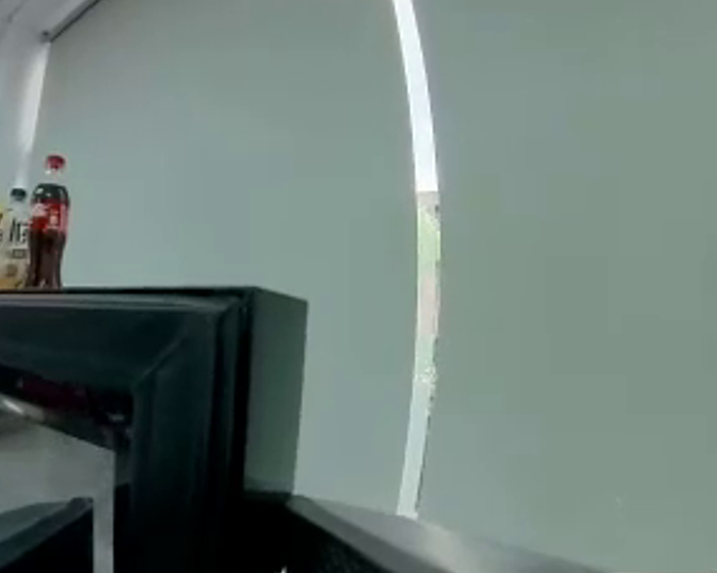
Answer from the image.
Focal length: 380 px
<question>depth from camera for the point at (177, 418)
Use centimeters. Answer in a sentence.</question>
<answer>The camera is 8.0 centimetres from the point at (177, 418).</answer>
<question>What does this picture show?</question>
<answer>It shows bottles standing on top of a black, boxy object in front of large grey-green panels split by a bright vertical gap.</answer>
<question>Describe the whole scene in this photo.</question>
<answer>A black, boxy piece of equipment stands at the lower left, with a dark soda bottle with a red cap and red label on top of it and another bottle partly cut off at the edge. Behind it are large, plain grey-green panels with a bright, narrow gap running between them. The view looks curved, as if taken through a wide-angle lens.</answer>
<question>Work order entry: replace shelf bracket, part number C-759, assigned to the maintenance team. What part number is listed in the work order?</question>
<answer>C-759</answer>
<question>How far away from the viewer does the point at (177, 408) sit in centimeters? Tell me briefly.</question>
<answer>About 8.1 centimetres from the camera.</answer>
